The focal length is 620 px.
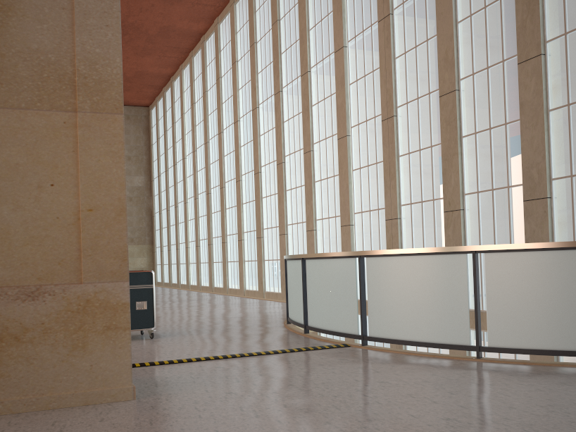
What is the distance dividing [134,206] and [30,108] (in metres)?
55.0

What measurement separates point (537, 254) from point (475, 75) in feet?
32.9

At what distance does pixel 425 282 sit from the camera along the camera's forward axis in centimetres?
1026

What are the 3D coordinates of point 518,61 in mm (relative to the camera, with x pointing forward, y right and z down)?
(16197, 5881, -3921)

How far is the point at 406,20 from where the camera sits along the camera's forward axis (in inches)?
831

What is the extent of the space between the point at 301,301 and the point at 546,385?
23.1 ft

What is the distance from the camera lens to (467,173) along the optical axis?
18.2 meters

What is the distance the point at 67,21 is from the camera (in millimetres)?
7648

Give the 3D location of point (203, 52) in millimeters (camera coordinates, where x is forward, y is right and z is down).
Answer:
(43727, -5864, -11254)

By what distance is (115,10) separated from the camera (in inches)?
310

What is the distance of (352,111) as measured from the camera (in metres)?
24.5

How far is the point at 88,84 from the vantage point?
25.1ft

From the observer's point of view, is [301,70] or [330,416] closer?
[330,416]

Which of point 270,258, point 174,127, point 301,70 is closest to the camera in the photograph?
point 301,70

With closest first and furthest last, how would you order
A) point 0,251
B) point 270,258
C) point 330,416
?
point 330,416, point 0,251, point 270,258

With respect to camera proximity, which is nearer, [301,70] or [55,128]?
[55,128]

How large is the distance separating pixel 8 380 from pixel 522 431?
553 cm

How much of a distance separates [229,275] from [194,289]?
8.55m

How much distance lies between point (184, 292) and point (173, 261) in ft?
57.3

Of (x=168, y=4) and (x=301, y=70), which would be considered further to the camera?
(x=168, y=4)

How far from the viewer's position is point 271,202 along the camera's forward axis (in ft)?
106

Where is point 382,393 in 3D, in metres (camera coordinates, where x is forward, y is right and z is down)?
(7.40, 1.13, 2.14)

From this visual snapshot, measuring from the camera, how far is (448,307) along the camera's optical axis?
9.94 metres
